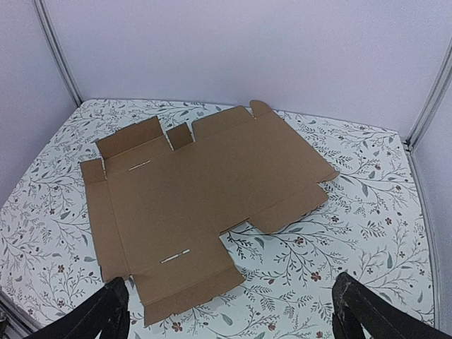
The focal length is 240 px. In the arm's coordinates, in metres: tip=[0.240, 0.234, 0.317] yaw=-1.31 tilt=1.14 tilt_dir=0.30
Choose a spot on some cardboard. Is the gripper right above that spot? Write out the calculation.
Cardboard: at (162, 203)
Spot straight below the gripper: (244, 326)
Error right in the picture ~ -0.161 m
Error up in the picture ~ 0.245 m
Picture right, in the arm's axes = (cos(yaw), sin(yaw)) = (cos(-1.31), sin(-1.31)) = (0.258, -0.966)
Picture up, in the arm's axes = (-sin(yaw), cos(yaw)) = (0.966, 0.258)
Move = error right * picture right + error up * picture up = -0.161 * (0.258, -0.966) + 0.245 * (0.966, 0.258) = (0.195, 0.219) m
Goal = tip + move = (0.240, 0.234) + (0.195, 0.219) = (0.435, 0.453) m
Length of the move = sqrt(0.195**2 + 0.219**2) = 0.293 m
Lined up (within 0.02 m)? 0.293 >= 0.02, so no
